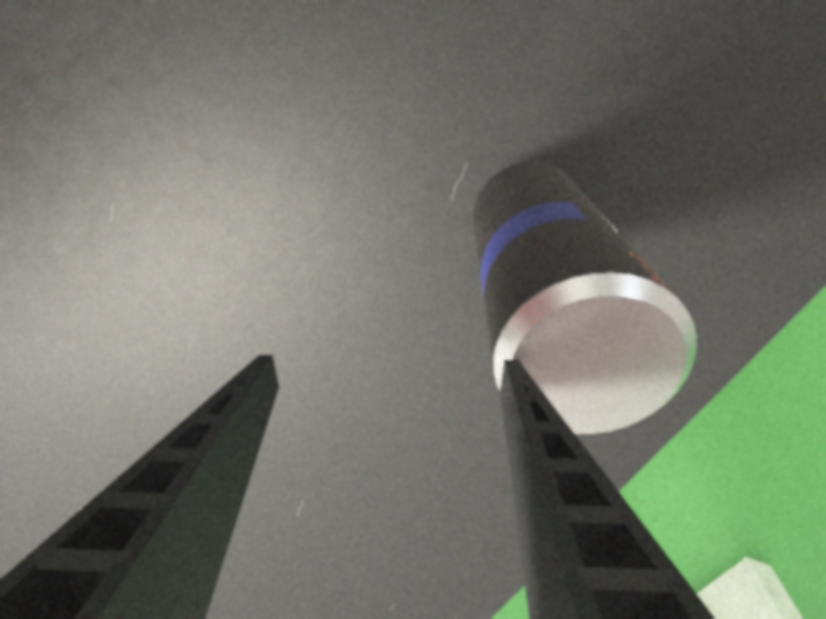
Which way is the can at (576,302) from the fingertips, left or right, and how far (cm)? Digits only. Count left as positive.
-4.7

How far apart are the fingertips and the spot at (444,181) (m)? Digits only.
0.138

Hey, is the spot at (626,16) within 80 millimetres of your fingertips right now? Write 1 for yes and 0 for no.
0

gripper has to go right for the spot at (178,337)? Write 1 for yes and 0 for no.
0

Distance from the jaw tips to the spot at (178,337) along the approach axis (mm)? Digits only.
136

